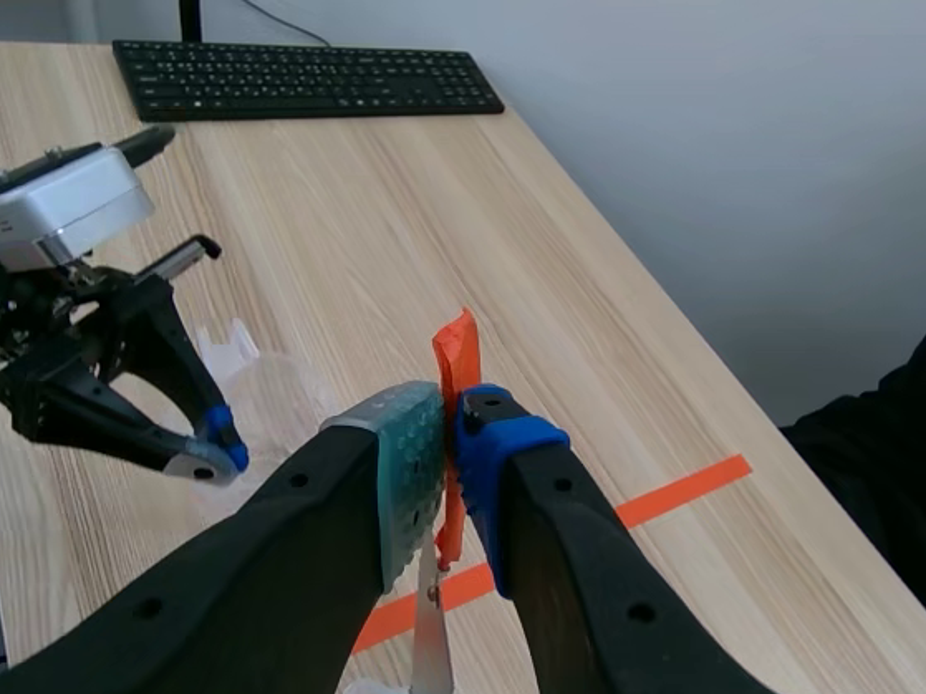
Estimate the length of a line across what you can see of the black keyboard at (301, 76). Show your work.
Actual size ≈ 40.7 cm
Opposite edges: (125, 81), (481, 72)
Size in the image = √((481 − 125)² + (81 − 72)²) = 356 px
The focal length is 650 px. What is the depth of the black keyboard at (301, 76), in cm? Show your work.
Distance = focal length × actual size / size in the image = 650 × 40.7 / 356 = 74.3 cm
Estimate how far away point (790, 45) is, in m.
0.766
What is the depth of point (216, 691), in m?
0.064
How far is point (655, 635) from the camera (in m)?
0.064
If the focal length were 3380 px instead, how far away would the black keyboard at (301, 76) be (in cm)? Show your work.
Distance = focal length × actual size / size in the image = 3380 × 40.7 / 356 = 386.4 cm
